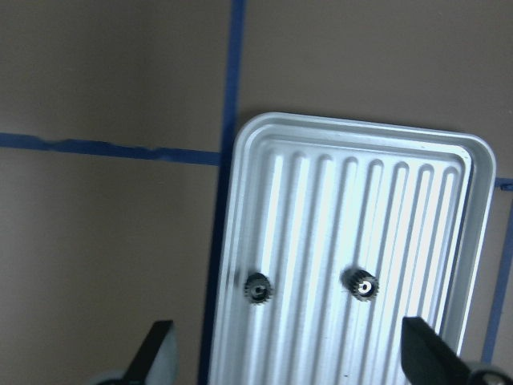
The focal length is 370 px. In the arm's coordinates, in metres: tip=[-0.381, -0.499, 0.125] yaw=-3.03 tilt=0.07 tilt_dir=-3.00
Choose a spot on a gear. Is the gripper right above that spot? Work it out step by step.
Gear: at (257, 288)
Going straight down, the gripper lands at: (262, 253)
Gap right in the image ~ -0.005 m
Gap up in the image ~ -0.026 m
Image right, in the arm's axes = (cos(yaw), sin(yaw)) = (cos(-3.03), sin(-3.03)) = (-0.994, -0.111)
Image up, in the arm's axes = (-sin(yaw), cos(yaw)) = (0.111, -0.994)
Move = gap right * image right + gap up * image up = -0.005 * (-0.994, -0.111) + (-0.026) * (0.111, -0.994) = (0.002, 0.026) m
New position = tip + move = (-0.381, -0.499) + (0.002, 0.026) = (-0.379, -0.473) m
Length of the move = sqrt(0.002**2 + 0.026**2) = 0.026 m
Lined up (within 0.02 m)? 0.026 >= 0.02, so no
